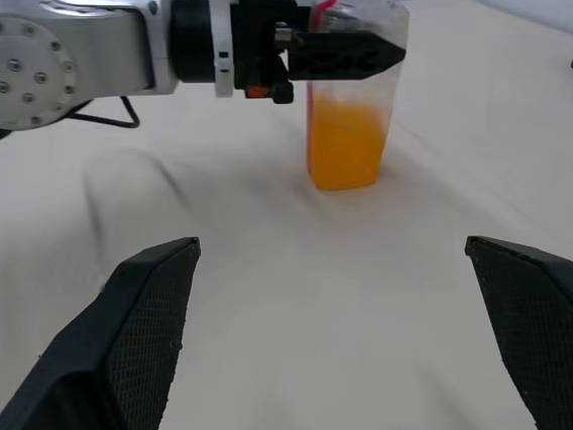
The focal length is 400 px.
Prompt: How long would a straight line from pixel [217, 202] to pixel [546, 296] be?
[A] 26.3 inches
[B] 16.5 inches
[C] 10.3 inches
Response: C

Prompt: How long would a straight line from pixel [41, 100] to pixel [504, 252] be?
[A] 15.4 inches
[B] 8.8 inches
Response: B

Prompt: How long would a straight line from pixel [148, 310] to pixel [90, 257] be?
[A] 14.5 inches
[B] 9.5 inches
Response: B

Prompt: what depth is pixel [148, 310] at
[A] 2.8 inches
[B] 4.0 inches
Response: A

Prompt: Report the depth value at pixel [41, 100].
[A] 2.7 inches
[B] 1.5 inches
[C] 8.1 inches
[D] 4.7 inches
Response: C

